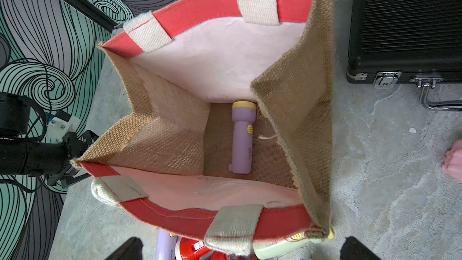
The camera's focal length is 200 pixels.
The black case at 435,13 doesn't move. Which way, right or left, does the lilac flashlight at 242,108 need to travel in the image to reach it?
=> Right.
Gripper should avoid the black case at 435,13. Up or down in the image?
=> Down.
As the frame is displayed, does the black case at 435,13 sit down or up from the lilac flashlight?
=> Up.
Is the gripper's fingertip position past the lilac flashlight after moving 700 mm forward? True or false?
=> True.
